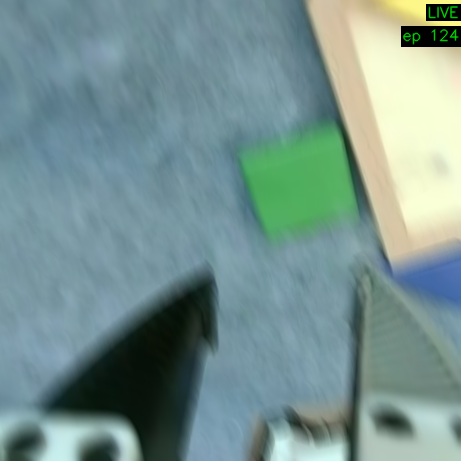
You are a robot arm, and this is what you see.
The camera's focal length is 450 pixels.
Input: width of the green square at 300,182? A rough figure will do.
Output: 3 centimetres.
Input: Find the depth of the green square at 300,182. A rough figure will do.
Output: 16 centimetres.
